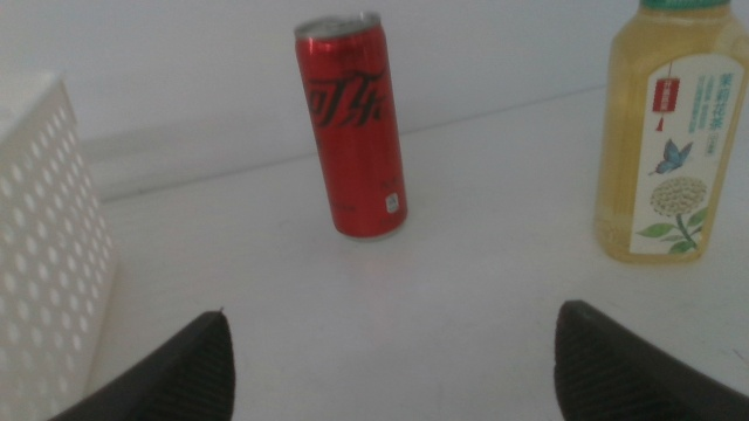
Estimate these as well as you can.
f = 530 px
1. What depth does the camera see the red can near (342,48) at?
Around 11.6 inches.
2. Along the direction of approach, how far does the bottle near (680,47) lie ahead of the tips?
Around 6.2 inches.
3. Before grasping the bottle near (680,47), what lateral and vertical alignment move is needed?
5.4 inches right, then 2.2 inches up.
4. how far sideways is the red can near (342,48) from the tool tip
0.9 inches left.
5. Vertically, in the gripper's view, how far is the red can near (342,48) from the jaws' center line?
2.0 inches up.
